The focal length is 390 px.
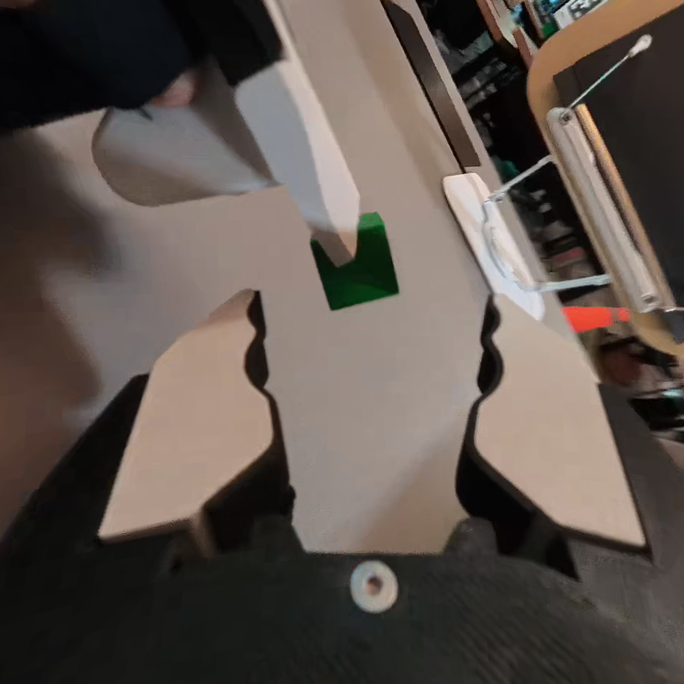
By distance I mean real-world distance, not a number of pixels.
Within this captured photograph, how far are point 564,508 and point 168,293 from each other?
0.167 metres

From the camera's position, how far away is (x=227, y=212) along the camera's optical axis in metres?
0.213

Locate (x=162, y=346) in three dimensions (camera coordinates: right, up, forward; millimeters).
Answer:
(-73, 0, 170)

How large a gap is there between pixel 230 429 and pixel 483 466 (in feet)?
0.158

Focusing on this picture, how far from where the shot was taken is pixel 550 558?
0.064m

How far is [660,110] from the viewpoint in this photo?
320 mm

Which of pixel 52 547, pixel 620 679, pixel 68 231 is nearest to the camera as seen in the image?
pixel 620 679

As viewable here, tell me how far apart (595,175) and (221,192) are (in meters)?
0.368

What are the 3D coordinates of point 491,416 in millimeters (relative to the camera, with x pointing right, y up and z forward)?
(31, -15, 80)

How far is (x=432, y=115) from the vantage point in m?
0.492

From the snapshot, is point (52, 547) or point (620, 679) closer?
point (620, 679)

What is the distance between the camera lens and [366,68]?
0.391 meters

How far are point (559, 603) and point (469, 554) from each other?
1.2 centimetres

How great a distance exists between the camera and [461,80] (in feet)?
5.970

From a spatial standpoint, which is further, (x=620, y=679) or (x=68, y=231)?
(x=68, y=231)

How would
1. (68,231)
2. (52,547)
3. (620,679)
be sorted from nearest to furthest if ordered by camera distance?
(620,679)
(52,547)
(68,231)

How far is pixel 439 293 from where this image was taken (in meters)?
0.354

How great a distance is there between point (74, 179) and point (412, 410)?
0.726 feet

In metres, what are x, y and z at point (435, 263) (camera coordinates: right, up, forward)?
(0.091, 0.078, 0.368)

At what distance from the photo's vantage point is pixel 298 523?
190 millimetres

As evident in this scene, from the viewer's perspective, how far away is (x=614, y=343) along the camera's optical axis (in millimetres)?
3988

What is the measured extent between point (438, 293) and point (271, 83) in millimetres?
290
